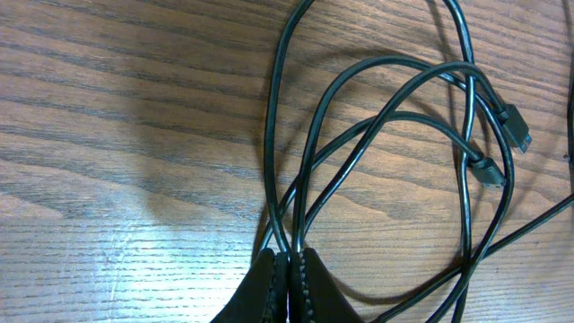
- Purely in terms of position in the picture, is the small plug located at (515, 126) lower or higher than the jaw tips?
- higher
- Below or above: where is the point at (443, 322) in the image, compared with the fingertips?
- below
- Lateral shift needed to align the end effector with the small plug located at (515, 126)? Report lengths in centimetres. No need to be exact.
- 14 cm to the right
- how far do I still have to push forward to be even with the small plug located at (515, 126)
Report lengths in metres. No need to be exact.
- 0.10 m
